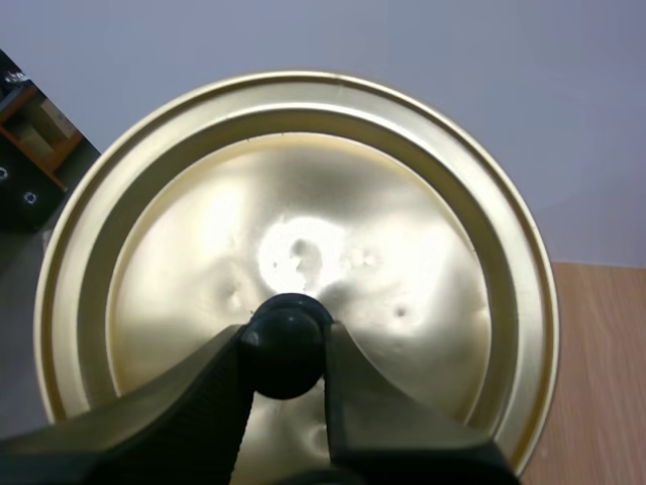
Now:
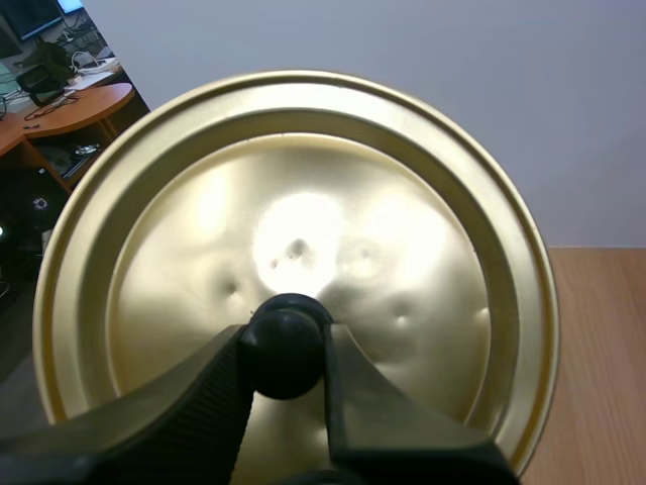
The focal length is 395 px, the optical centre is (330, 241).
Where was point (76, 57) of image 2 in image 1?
out of view
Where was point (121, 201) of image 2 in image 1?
moved
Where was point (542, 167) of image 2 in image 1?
[594, 172]
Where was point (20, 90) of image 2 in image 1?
out of view
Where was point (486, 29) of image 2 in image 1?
out of view
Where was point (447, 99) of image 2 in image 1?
[469, 69]
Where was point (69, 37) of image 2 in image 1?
out of view
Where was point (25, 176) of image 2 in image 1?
out of view
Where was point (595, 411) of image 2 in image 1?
out of view
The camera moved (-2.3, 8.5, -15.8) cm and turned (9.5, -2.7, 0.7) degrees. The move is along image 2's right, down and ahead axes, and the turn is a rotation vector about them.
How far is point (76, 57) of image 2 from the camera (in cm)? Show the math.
In image 1: out of view, so can't triangulate
Estimated depth ~ 255.2 cm
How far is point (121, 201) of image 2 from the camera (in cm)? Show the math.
In image 1: it moved, so can't triangulate
Estimated depth ~ 15.0 cm
